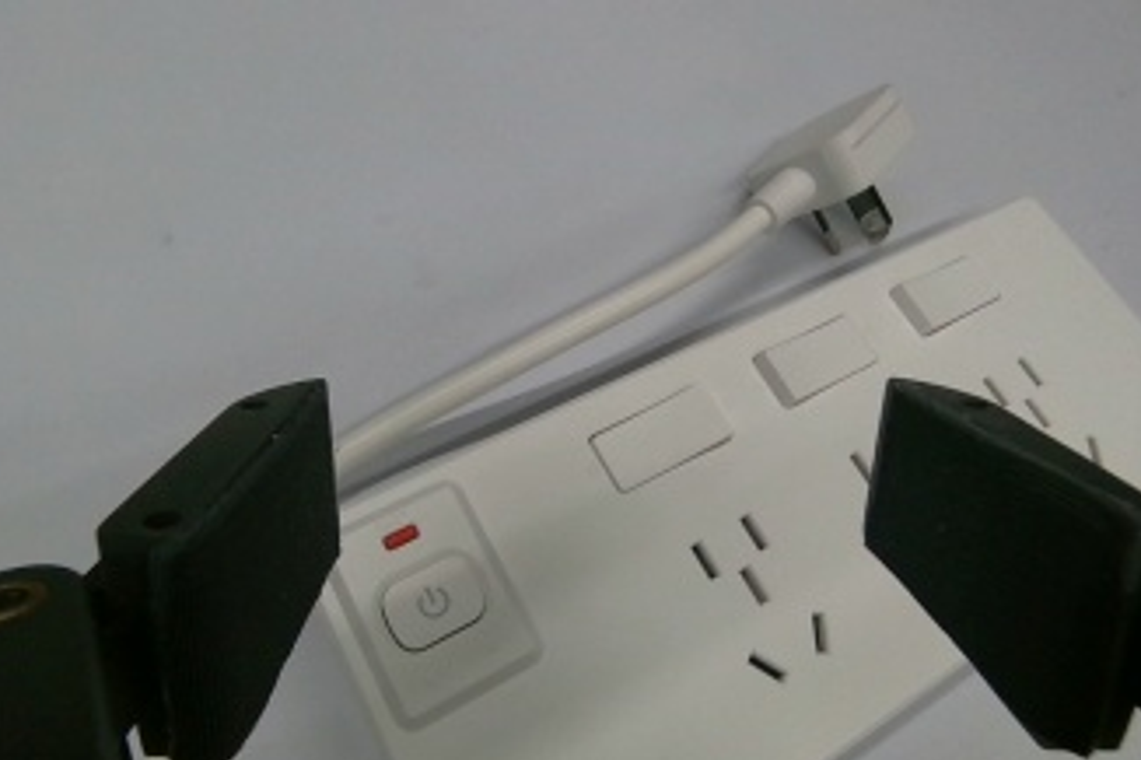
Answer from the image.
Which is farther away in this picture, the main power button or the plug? plug
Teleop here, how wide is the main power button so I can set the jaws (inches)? 0.7
